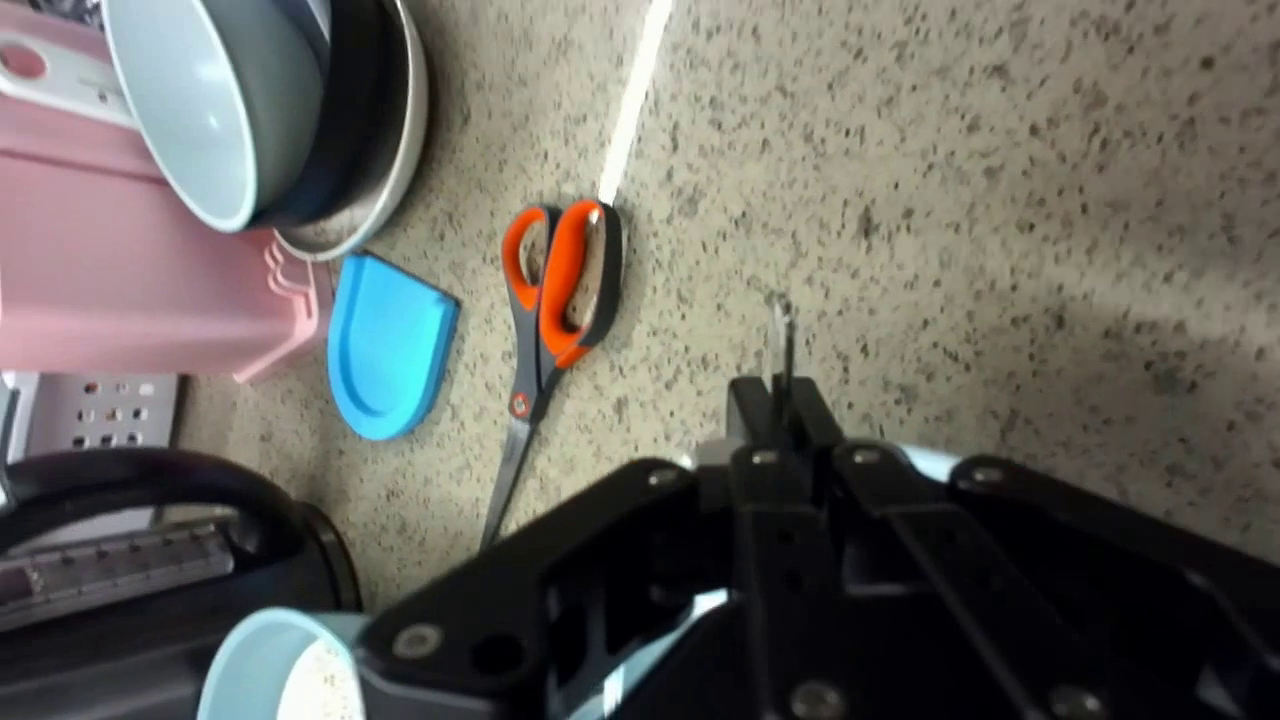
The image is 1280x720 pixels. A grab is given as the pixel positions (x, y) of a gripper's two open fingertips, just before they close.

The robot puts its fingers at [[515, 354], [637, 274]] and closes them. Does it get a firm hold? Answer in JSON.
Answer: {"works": true}

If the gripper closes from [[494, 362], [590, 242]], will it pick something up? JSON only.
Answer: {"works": false, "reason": "finger_hits_object"}

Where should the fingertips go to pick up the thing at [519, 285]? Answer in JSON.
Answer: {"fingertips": [[506, 308], [633, 322]]}

